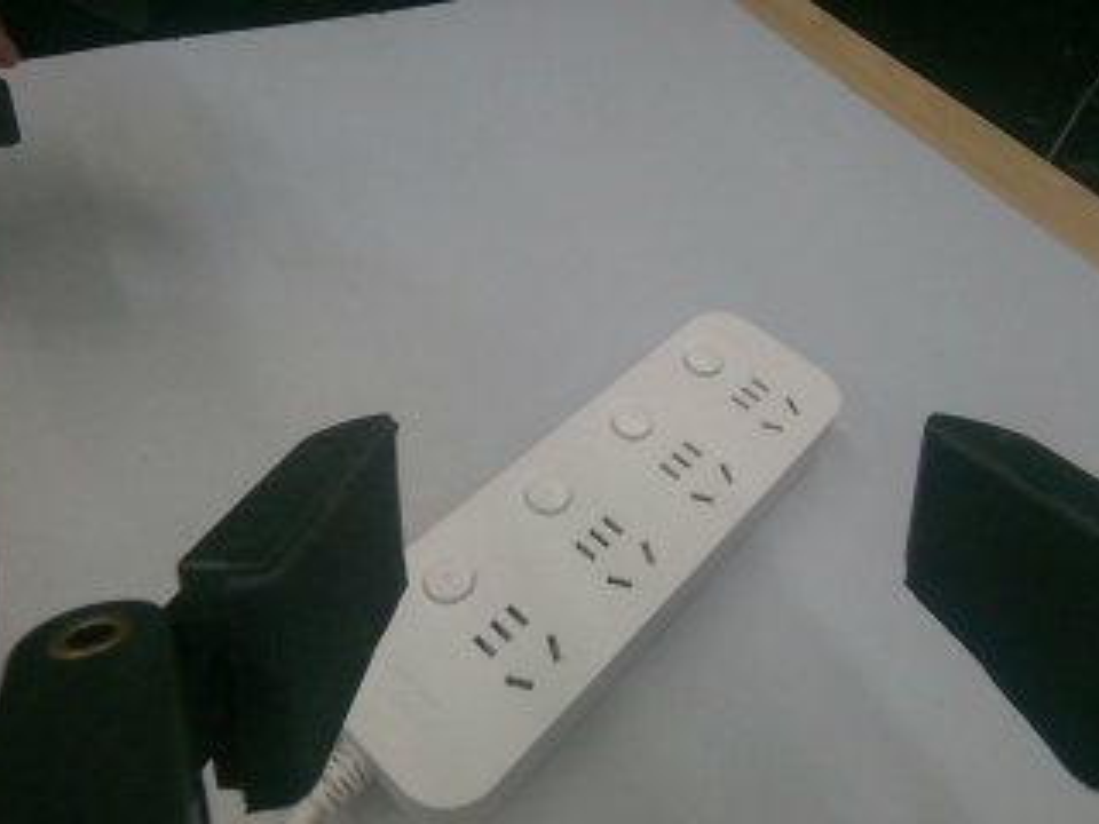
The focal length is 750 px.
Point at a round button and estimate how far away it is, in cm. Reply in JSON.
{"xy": [448, 578], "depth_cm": 21.9}
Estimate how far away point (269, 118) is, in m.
0.409
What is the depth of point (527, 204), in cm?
38.5
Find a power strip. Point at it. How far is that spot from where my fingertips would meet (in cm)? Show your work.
Where the fingertips would meet: at (631, 455), depth ~ 11.2 cm
Power strip: at (554, 571), depth ~ 22.5 cm
Forward = object depth - fingertip depth = 22.5 - 11.2 = 11.3 cm
Right of the fingertips ~ -1.4 cm
Down from the fingertips ~ 4.2 cm
Distance = sqrt(forward**2 + right**2 + down**2) = sqrt(11.3**2 + (-1.4)**2 + 4.2**2) = 12.1 cm
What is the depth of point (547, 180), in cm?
39.9
